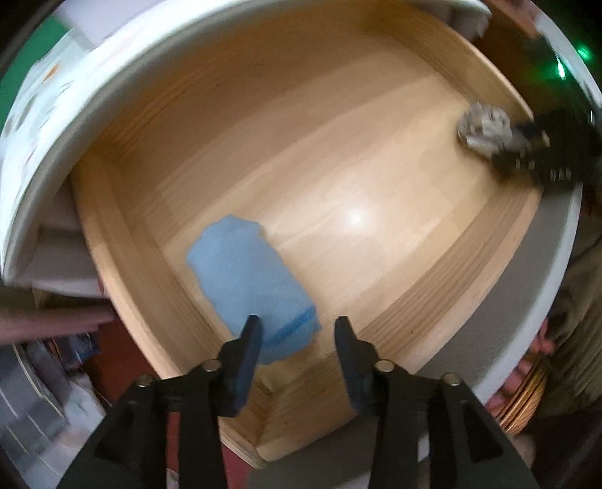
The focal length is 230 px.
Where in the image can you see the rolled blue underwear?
[250,286]

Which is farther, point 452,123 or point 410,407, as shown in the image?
point 452,123

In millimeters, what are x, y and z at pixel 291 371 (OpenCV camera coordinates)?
(-4, 78, 147)

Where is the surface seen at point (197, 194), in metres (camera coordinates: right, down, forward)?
(-0.072, -0.046, 0.151)

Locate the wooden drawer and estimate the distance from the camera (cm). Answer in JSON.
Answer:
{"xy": [376, 158], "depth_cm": 15.2}

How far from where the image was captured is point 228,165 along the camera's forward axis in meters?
0.151

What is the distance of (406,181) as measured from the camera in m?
0.152

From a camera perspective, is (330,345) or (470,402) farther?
(330,345)

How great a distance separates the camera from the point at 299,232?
0.494ft

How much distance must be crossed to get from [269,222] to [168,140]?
0.115 metres

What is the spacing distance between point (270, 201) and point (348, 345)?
0.105 meters

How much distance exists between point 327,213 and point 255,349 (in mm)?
98

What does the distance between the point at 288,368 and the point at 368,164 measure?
155 millimetres

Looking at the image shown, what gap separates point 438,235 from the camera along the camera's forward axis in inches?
5.95

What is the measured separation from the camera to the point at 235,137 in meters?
0.152

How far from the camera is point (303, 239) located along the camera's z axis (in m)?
0.150

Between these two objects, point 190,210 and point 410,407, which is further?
point 190,210

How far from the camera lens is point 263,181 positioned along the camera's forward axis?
5.96 inches

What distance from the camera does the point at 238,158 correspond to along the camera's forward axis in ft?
0.497
